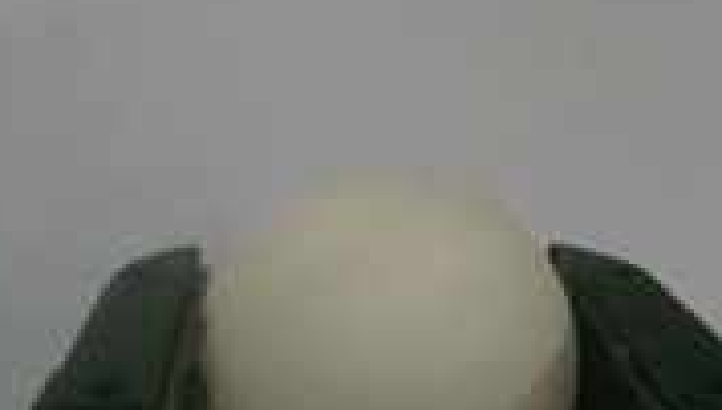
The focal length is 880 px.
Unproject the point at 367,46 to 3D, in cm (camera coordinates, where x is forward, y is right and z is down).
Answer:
(21.6, 0.1, -3.8)

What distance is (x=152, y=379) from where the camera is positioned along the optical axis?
0.219 ft

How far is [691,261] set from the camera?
8.05 inches

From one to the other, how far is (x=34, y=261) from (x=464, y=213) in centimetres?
10.6

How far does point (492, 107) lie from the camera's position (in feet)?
0.71

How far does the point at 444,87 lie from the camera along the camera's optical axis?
0.706 ft

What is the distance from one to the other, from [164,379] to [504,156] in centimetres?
14.9

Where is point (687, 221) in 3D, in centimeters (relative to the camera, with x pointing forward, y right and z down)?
(21.2, 7.5, 0.4)

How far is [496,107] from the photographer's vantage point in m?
0.22

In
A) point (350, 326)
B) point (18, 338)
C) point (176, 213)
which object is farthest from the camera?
point (176, 213)

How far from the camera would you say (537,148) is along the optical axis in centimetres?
21.2

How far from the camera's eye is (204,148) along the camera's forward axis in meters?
0.18

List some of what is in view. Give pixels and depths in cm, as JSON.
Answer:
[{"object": "ball", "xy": [387, 363], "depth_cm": 7.1}]

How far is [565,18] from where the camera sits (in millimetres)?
242

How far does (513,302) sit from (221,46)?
0.14 m

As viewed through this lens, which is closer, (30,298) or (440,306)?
(440,306)

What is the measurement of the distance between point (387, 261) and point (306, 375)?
12 mm

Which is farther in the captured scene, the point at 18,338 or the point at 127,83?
the point at 127,83
